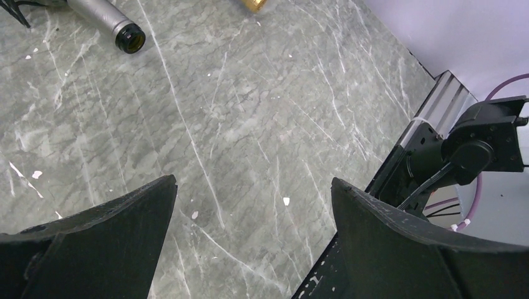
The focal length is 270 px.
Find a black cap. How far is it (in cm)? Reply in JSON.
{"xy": [131, 35], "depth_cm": 24.8}
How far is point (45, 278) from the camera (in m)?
0.061
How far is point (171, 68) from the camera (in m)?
0.320
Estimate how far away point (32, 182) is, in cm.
23.1
